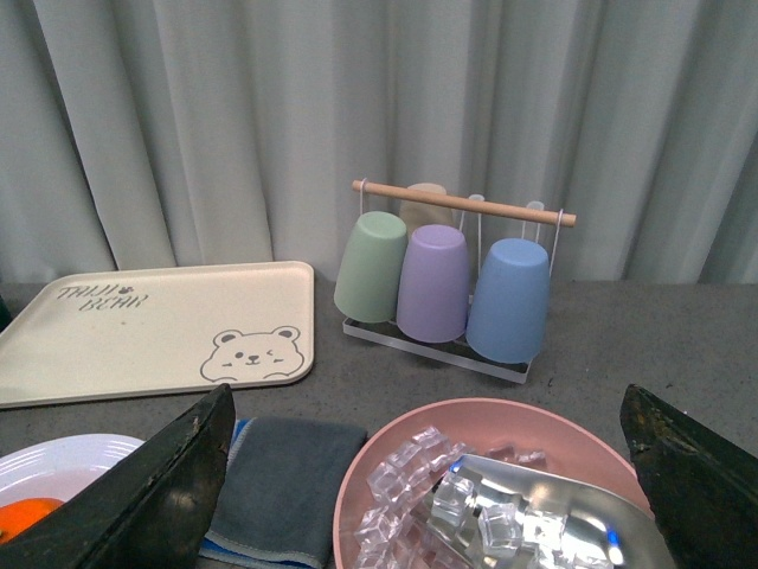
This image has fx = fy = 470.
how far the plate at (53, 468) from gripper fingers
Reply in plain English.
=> Straight-line range from the fingertips to the plate at (53, 468): 17.6 in.
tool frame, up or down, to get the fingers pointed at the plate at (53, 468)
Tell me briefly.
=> It's down.
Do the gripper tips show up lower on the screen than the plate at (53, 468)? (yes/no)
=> No.
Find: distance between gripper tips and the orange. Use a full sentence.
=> The distance from the fingertips to the orange is 14.6 in.
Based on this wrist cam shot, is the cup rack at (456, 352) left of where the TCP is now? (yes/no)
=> No.
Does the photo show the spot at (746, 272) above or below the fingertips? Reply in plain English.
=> The spot at (746, 272) appears above the fingertips in the photo.
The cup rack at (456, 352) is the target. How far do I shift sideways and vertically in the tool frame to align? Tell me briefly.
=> The gripper should go 3.1 in right and 10.3 in down.
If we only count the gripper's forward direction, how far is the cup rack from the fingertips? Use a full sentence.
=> In the pointing direction, the distance still to close between the jaws and the cup rack is 13.9 in.
